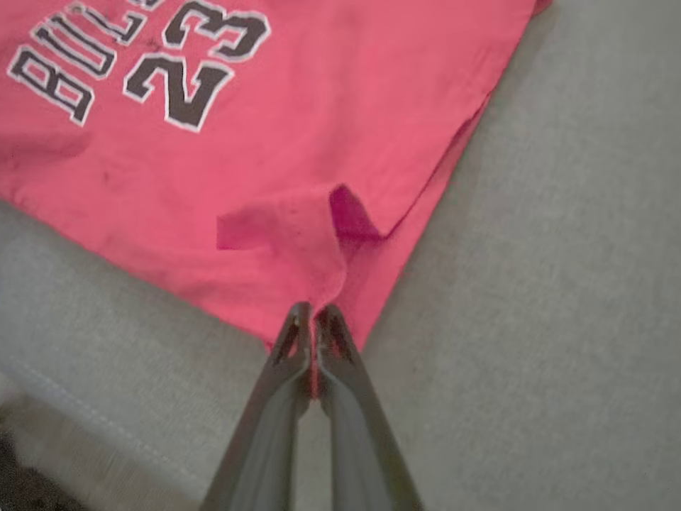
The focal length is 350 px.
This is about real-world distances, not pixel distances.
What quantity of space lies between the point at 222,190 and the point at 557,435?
219 millimetres

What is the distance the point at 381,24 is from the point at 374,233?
14.7 centimetres

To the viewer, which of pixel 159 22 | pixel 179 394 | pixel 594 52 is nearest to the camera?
pixel 179 394

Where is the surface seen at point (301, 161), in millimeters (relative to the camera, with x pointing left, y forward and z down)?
(21, 196, -51)

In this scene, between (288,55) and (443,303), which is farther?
(288,55)

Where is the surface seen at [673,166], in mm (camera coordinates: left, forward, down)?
(-211, 235, -56)

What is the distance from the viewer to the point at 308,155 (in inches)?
7.76

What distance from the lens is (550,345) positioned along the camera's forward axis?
0.189 metres

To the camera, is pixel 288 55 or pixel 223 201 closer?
pixel 223 201

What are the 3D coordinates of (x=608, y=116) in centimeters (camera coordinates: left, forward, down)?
(-17.4, 24.3, -9.0)

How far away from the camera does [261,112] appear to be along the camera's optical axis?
21.4cm

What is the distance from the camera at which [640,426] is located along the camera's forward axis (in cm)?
18.2

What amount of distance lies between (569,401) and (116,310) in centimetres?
24.5

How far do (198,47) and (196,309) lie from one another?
17.4 cm

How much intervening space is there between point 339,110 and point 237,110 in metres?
0.063

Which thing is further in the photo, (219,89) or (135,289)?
(219,89)

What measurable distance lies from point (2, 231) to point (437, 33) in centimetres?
29.0

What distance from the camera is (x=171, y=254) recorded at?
0.558 ft

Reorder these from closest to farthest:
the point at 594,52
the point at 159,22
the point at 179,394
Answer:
1. the point at 179,394
2. the point at 159,22
3. the point at 594,52

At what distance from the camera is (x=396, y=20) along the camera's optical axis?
0.237m

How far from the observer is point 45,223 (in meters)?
0.185

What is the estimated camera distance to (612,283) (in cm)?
20.3

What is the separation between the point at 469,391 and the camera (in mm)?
181
